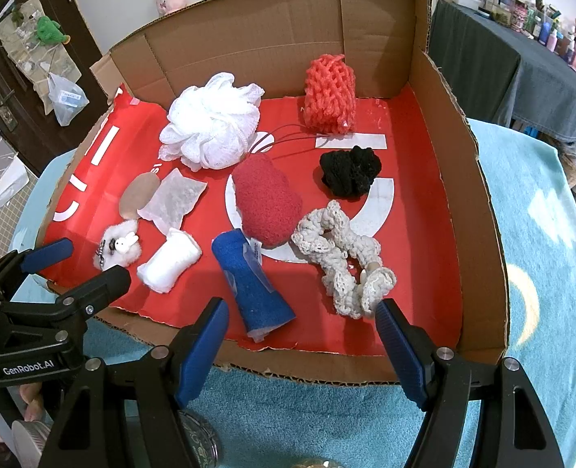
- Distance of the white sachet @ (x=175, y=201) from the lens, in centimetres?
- 19.4 cm.
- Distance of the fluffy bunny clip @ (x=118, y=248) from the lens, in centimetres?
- 18.0 cm.
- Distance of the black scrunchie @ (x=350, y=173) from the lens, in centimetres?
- 16.4 cm.
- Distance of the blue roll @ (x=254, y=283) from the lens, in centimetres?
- 14.9 cm.
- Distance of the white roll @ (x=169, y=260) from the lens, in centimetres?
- 16.2 cm.
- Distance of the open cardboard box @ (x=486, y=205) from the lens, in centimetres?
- 8.8 cm.
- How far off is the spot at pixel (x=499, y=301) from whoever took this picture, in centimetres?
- 7.1 cm.
